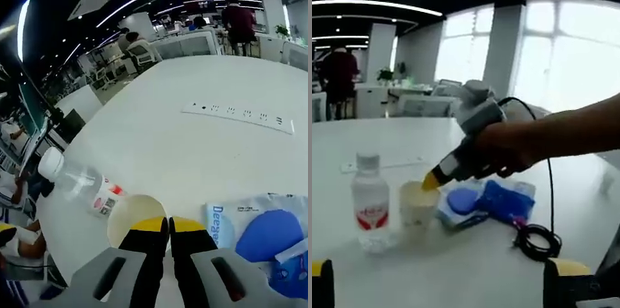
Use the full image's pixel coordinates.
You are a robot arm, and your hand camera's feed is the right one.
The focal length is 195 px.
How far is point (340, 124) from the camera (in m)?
0.828
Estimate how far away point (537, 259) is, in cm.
31.8
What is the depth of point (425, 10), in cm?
332.9
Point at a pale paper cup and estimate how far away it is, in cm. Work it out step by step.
Position in the image: (416, 207)
Edges: (400, 211), (435, 211)
Size in the image = 435 - 400 = 35 px
True size ≈ 6.1 cm
Depth = focal length · true size / size in the image = 195 · 6.1 / 35 = 34.0 cm
